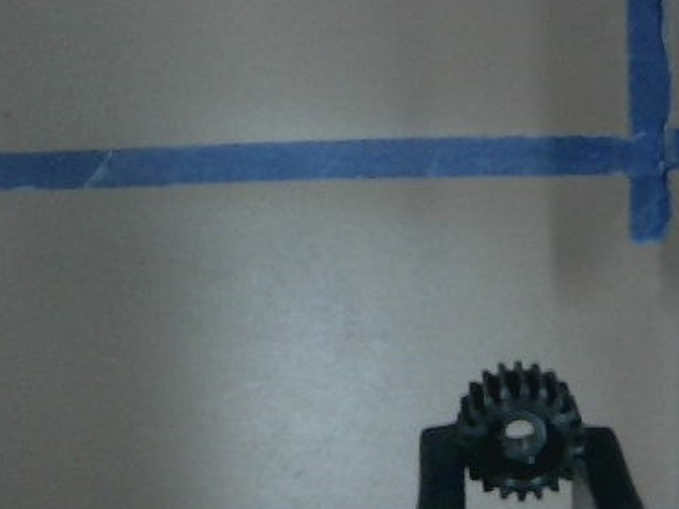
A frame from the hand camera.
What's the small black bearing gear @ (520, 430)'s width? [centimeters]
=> 2.2 centimeters
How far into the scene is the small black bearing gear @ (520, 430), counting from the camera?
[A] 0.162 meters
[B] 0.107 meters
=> [A] 0.162 meters
